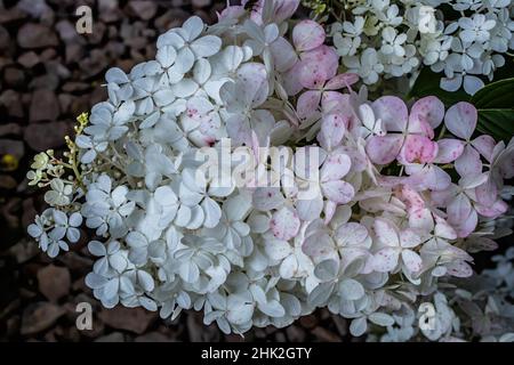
What width must the gripper clear to close on the pink-tinged petal seen at column 384, row 148 (inches)? Return JSON.
=> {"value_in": 0.7}
Which sits further from the lens, the green leaf seen at column 434, row 88 or the pink-tinged petal seen at column 384, row 148? Return JSON.
=> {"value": "green leaf"}
